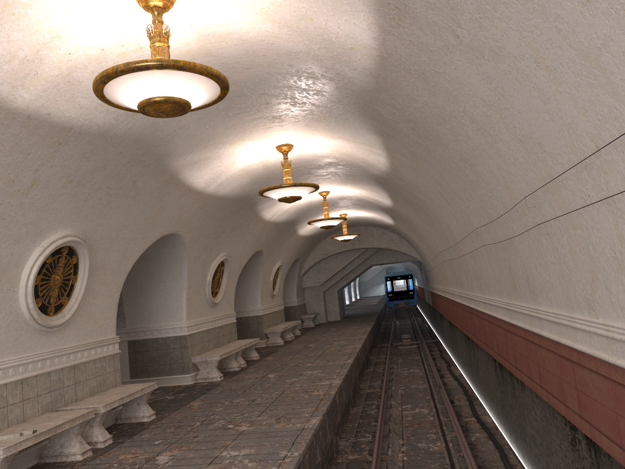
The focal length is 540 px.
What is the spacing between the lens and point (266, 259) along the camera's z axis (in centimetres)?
1658

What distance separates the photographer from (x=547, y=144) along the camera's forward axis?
3.38 meters

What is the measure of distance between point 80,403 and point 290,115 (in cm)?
462

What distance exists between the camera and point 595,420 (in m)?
3.92

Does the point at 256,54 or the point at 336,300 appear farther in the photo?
the point at 336,300

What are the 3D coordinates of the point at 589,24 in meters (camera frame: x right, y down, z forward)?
(1.14, -0.86, 2.23)

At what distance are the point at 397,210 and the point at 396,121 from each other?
27.6 ft

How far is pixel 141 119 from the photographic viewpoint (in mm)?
6223

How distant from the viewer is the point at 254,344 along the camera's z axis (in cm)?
1372

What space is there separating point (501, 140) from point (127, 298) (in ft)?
29.4

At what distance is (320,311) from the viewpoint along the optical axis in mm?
24704

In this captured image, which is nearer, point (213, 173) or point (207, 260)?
point (213, 173)

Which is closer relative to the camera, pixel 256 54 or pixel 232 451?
pixel 256 54

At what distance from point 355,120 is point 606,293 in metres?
4.31

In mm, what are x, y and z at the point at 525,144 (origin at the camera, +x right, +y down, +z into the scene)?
(1469, -620, 3728)

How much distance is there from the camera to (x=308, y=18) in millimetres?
4367

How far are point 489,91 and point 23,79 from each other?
3.76m

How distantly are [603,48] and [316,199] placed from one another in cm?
1245

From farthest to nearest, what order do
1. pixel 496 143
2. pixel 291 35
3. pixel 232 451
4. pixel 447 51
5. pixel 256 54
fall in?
1. pixel 232 451
2. pixel 256 54
3. pixel 291 35
4. pixel 496 143
5. pixel 447 51

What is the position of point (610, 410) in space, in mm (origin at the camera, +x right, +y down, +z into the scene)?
(1978, 1164, 3591)

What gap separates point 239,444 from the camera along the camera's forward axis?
19.7 ft

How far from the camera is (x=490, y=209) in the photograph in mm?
5806

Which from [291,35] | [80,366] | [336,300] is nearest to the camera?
[291,35]
